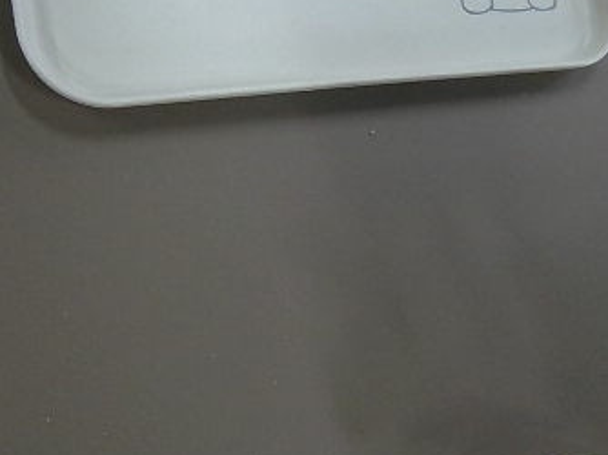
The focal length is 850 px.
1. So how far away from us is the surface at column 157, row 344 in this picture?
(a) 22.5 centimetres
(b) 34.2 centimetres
b
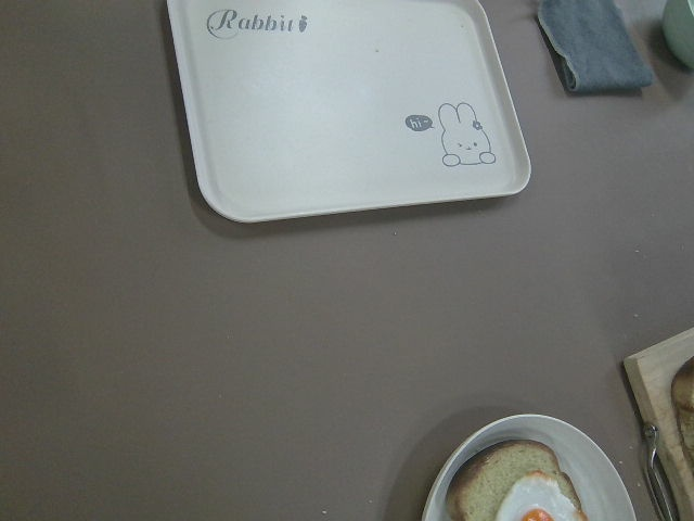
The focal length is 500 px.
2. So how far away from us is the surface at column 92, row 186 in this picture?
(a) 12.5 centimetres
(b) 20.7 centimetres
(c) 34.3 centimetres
c
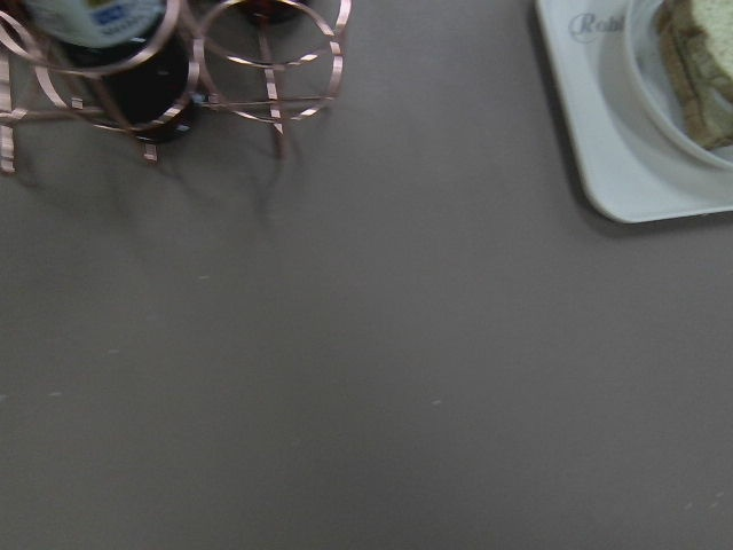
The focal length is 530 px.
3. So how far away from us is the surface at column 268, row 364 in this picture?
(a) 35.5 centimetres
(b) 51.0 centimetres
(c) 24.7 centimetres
a
